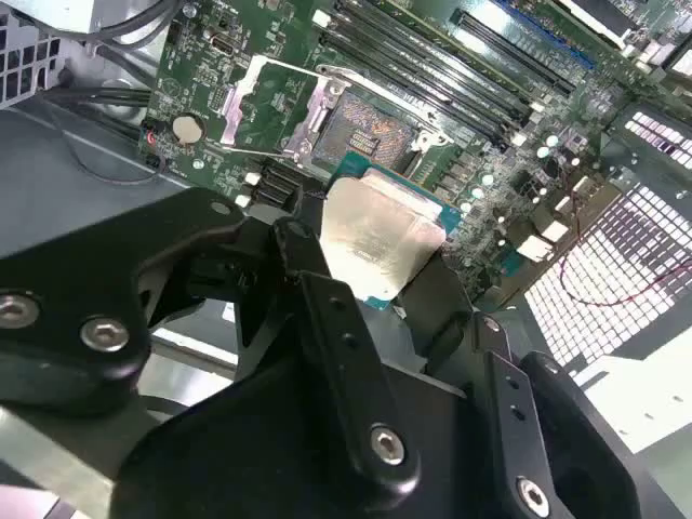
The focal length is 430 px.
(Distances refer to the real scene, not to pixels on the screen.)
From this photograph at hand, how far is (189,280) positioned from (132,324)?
37 millimetres

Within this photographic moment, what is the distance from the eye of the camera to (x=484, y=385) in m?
0.090

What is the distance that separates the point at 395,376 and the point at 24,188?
0.853ft

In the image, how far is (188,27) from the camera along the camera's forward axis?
266 millimetres

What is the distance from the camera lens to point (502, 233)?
34.6cm

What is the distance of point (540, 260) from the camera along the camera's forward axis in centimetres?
32.6

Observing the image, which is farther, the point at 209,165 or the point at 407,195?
the point at 209,165

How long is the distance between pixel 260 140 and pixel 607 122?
0.796ft

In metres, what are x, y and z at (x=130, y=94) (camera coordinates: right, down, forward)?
(-0.150, -0.115, 0.300)

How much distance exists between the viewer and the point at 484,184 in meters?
0.315

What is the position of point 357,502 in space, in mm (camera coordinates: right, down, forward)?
(2, 33, 58)

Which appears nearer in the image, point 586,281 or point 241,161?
point 586,281

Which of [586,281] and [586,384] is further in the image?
[586,281]

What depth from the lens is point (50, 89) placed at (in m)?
0.289

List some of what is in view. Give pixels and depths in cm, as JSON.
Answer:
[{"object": "cpu cover", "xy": [271, 102], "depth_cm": 29.2}]

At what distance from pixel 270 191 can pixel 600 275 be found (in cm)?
23.6

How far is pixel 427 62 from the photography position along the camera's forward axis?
27.1 cm

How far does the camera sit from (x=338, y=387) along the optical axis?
6.6cm
